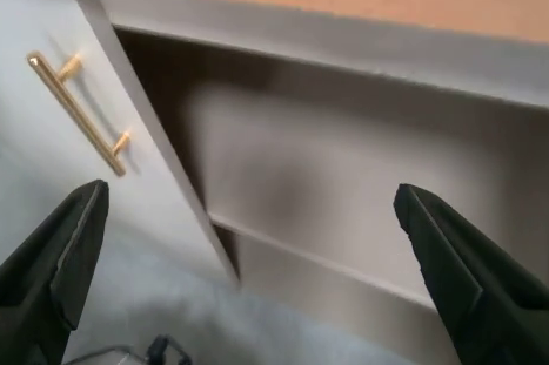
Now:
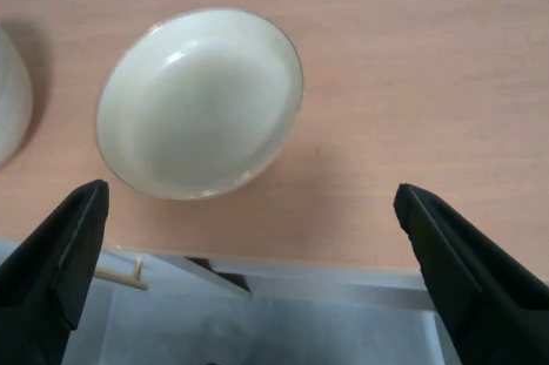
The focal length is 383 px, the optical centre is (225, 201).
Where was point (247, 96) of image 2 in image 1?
out of view
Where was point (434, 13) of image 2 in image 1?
out of view
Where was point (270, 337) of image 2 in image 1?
[244, 344]
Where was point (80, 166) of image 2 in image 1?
out of view
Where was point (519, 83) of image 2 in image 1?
out of view
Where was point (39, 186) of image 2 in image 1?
out of view
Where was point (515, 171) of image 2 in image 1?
out of view
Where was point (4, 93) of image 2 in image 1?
out of view
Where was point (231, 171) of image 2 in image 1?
out of view
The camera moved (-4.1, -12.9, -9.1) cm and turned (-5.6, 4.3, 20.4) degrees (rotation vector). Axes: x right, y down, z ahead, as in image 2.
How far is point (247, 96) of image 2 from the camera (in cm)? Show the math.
Same point in image 1: out of view, so can't triangulate
Depth ≈ 26.1 cm
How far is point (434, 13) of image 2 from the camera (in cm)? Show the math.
Same point in image 1: out of view, so can't triangulate
Depth ≈ 25.6 cm
